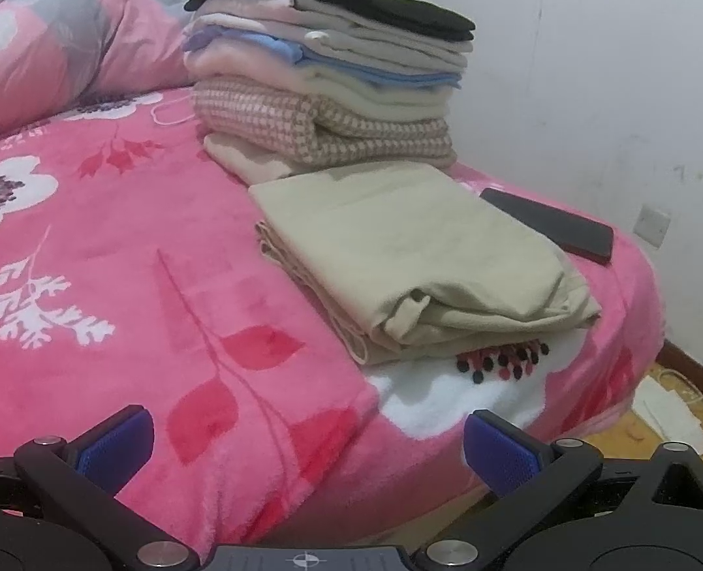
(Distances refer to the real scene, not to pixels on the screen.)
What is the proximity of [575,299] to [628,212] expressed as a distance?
37.32 inches

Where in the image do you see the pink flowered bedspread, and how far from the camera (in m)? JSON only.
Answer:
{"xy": [46, 273], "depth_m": 0.355}

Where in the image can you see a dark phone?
[551,224]

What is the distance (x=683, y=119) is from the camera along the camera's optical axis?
91.4 cm

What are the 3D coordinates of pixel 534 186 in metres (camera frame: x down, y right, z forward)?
(-0.278, 0.519, 1.305)

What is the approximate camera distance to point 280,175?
474mm

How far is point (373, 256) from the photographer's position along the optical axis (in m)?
0.33

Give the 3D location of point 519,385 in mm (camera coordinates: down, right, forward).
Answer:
(72, 123, 340)

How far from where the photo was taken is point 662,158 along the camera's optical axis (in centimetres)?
99.1

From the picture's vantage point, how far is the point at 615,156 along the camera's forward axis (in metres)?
1.09

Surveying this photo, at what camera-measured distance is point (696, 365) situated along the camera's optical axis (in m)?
1.01

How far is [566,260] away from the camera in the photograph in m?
0.39

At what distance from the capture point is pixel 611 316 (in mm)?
425

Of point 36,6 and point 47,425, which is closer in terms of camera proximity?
point 47,425

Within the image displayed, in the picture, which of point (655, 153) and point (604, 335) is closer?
point (604, 335)

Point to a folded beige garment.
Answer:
(421, 254)

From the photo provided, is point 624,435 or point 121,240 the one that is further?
point 624,435

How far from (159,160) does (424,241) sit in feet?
1.29

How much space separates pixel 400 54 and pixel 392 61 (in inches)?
0.47

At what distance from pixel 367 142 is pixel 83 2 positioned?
0.62m
